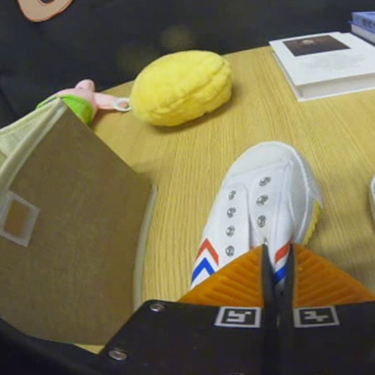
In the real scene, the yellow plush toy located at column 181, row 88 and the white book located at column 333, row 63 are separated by 24 centimetres, point to point.
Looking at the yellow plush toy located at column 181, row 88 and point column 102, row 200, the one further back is the yellow plush toy located at column 181, row 88.
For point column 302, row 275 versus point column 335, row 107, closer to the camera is point column 302, row 275.
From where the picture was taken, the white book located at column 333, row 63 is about 32 centimetres away.
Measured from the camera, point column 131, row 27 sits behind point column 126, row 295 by 42 centimetres.
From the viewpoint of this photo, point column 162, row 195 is 32 centimetres away.
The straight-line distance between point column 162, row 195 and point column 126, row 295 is 14 centimetres.
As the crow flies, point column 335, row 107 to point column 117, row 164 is 28 centimetres.
